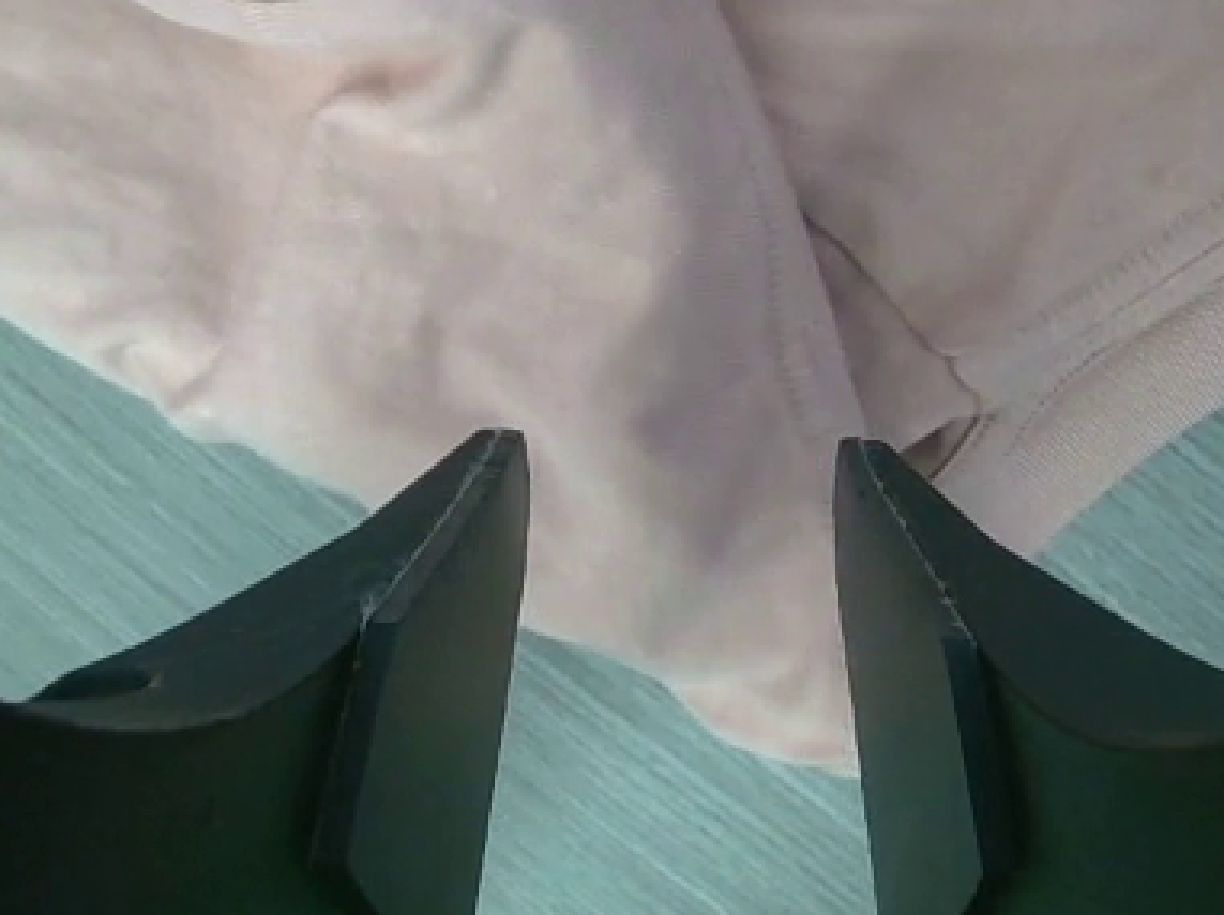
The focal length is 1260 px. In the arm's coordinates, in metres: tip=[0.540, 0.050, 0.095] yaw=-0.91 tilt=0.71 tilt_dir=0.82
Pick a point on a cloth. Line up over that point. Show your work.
Cloth: pixel (612, 1)
Going straight down, the gripper lands at: (714, 395)
Error right in the picture: about -0.015 m
Error up in the picture: about 0.056 m
Picture right, in the arm's axes = (cos(yaw), sin(yaw)) = (cos(-0.91), sin(-0.91)) = (0.614, -0.790)
Picture up, in the arm's axes = (-sin(yaw), cos(yaw)) = (0.790, 0.614)
Move = error right * picture right + error up * picture up = -0.015 * (0.614, -0.790) + 0.056 * (0.790, 0.614) = (0.035, 0.046) m
Goal = tip + move = (0.540, 0.050) + (0.035, 0.046) = (0.575, 0.096) m
Length of the move = sqrt(0.035^2 + 0.046^2) = 0.058 m
Lined up before the move (within 0.02 m)? 0.058 >= 0.02, so no
